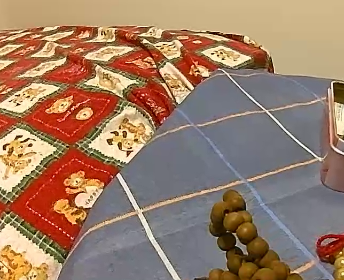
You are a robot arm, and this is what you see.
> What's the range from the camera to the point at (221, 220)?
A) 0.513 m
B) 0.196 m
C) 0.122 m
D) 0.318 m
C) 0.122 m
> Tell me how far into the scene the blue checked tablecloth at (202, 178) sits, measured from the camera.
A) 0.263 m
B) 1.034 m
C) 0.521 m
A) 0.263 m
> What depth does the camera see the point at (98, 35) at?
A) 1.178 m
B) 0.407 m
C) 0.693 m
C) 0.693 m
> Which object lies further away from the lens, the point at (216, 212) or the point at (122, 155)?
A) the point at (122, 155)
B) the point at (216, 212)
A) the point at (122, 155)
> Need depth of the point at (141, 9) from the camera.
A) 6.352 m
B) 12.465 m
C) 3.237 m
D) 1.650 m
D) 1.650 m
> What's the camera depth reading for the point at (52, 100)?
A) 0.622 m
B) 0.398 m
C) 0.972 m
B) 0.398 m
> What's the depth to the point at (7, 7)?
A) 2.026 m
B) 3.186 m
A) 2.026 m
